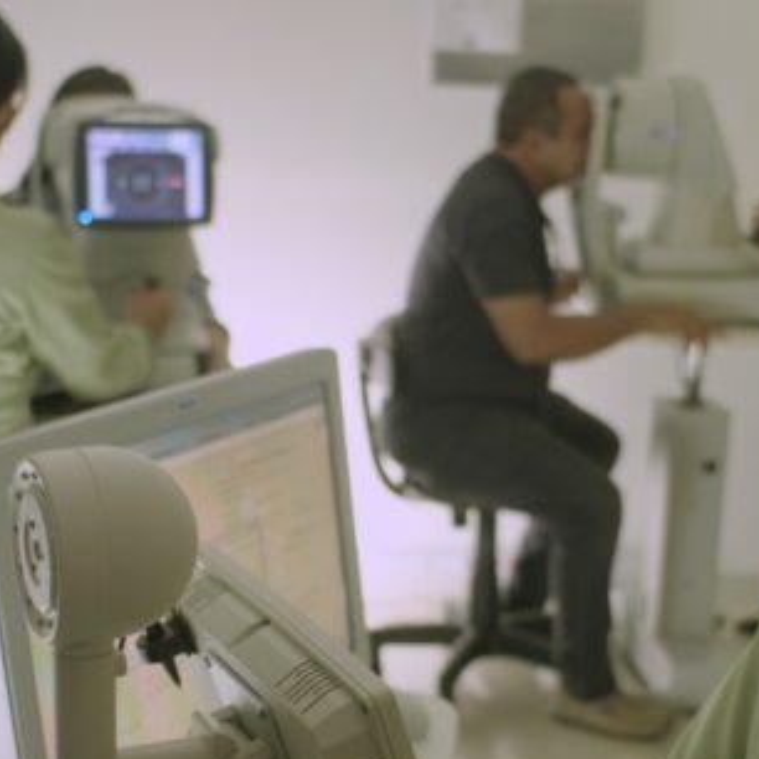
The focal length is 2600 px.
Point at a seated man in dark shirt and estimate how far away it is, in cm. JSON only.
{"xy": [509, 395], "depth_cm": 479.6}
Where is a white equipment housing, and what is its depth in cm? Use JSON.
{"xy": [680, 217], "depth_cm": 493.3}
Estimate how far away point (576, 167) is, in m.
4.818
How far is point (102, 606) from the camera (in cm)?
195.4
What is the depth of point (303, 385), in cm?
271.7
